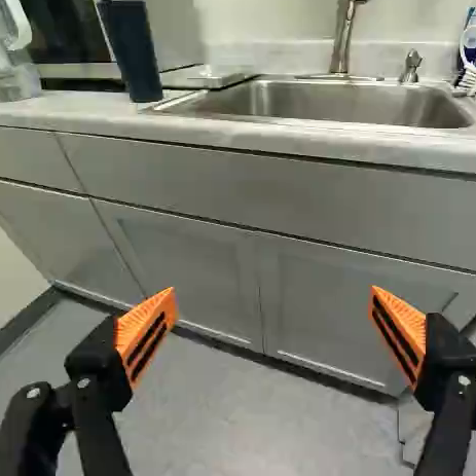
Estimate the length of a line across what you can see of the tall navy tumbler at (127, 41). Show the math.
Real span ≈ 8.5 cm
Edges: (108, 46), (151, 37)
Span in pixels = sqrt((151 - 108)^2 + (46 - 37)^2) = 44 px
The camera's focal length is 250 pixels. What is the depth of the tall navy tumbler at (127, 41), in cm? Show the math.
Depth = focal length * real span / span in pixels = 250 * 8.5 / 44 = 48.3 cm
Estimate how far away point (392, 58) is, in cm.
72.6
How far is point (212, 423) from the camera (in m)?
0.778
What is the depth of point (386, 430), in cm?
74.8
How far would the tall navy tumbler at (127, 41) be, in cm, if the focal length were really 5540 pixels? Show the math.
Depth = focal length * real span / span in pixels = 5540 * 8.5 / 44 = 1070.2 cm
